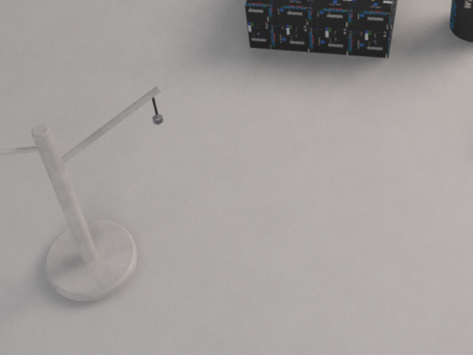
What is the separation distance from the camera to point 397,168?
1.113 metres

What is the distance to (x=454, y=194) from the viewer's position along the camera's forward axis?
108.2 centimetres

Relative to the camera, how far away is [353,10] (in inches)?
46.38

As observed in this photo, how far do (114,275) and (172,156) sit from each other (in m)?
0.184

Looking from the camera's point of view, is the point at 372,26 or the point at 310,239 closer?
the point at 310,239

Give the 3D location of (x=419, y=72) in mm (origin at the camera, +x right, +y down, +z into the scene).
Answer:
(230, -132, 1205)

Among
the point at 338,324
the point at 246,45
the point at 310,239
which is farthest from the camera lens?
the point at 246,45

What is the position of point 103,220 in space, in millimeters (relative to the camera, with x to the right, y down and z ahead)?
(-152, 49, 1092)

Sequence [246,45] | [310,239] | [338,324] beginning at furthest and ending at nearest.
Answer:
[246,45] > [310,239] > [338,324]

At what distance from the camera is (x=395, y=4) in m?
1.259

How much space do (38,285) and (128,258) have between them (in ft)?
0.344

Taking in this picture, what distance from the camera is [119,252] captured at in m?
1.062

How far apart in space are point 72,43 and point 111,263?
15.01 inches

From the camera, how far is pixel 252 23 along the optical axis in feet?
4.018

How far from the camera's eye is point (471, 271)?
1.018 metres

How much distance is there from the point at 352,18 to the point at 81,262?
1.465 ft

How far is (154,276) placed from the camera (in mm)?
1055

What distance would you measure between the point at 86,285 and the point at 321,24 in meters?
0.441

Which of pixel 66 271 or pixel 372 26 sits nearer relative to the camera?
pixel 66 271

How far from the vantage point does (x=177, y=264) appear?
3.483 ft

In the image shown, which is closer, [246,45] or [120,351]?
[120,351]

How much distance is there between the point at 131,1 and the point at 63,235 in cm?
40.7

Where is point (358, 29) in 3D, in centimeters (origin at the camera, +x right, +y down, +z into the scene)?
(15.3, -18.4, 119.6)
